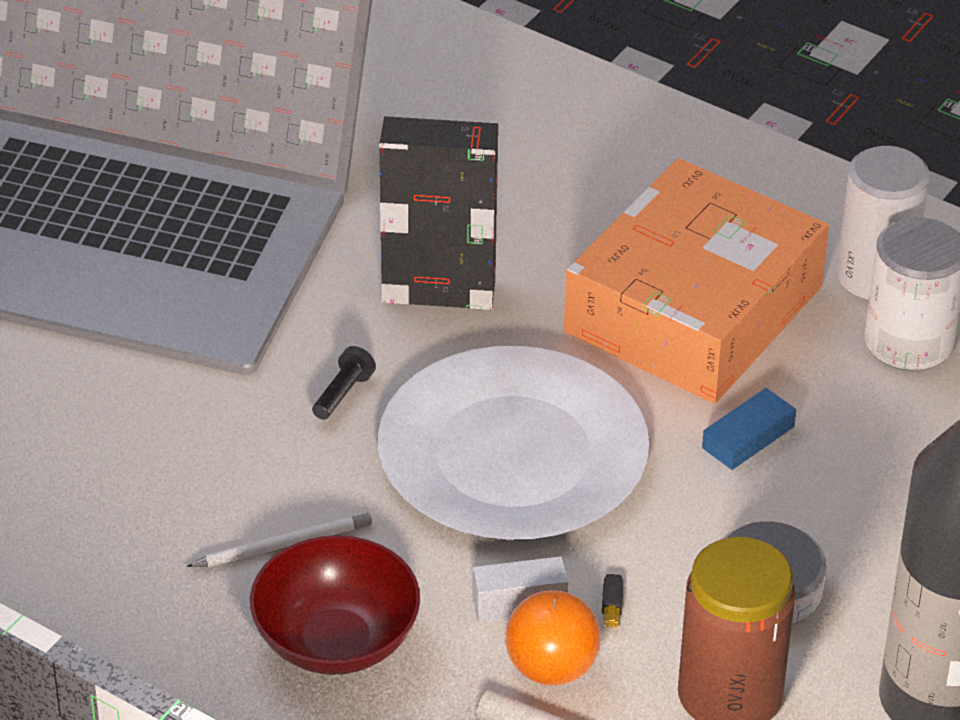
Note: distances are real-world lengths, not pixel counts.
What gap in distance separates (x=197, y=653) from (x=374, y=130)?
0.624 m

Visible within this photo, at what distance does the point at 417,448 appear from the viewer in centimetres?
248.0

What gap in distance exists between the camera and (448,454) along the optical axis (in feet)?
8.147

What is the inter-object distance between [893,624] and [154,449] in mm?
621

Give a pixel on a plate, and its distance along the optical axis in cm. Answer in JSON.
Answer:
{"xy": [513, 442], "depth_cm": 249.4}

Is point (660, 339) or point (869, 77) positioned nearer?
point (660, 339)

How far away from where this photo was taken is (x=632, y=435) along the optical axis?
2.486m

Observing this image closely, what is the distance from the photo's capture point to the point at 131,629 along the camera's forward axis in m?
2.353

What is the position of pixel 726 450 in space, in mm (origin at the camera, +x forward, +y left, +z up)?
(2472, -196, -72)

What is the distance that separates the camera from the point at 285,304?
2.597 meters

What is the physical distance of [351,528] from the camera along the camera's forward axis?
242.3 cm

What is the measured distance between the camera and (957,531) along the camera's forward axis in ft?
6.990

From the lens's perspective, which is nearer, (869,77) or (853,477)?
(853,477)

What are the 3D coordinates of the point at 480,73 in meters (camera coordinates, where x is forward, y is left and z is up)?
(2.838, 0.000, 0.261)

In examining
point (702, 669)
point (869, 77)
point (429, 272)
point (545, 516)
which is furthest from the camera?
point (869, 77)

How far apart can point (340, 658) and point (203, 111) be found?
1.963 feet

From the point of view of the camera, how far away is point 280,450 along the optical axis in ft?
8.169

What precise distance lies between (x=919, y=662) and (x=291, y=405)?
581mm
